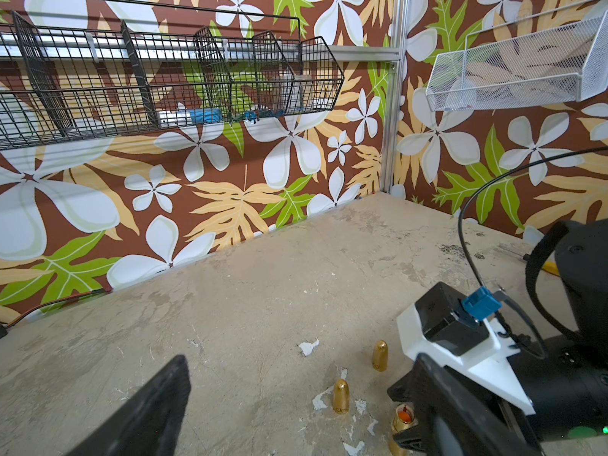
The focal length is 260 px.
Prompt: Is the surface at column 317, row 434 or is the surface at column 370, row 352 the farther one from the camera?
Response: the surface at column 370, row 352

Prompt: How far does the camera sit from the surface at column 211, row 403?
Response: approx. 31.2cm

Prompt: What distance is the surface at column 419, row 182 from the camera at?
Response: approx. 84.4cm

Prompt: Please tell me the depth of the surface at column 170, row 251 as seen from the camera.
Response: approx. 58.3cm

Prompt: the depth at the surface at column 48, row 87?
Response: approx. 36.1cm

